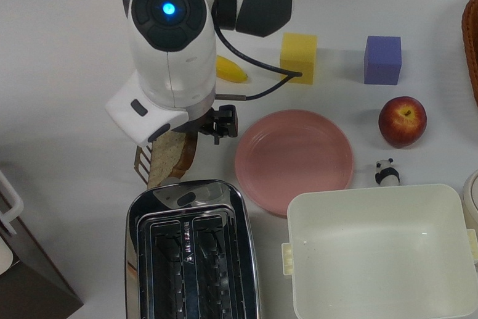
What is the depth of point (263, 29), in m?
0.62
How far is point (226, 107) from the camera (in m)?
0.76
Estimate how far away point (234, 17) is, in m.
0.60
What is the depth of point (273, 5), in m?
0.59
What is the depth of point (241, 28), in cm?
61.8
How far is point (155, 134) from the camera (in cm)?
64.1
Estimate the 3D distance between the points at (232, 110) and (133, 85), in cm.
15.9
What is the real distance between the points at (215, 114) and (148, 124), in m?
0.14
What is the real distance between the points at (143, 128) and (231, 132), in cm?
18.3
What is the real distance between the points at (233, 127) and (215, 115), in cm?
3.2
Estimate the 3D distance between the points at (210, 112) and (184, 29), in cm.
24.7
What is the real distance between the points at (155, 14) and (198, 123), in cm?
21.8
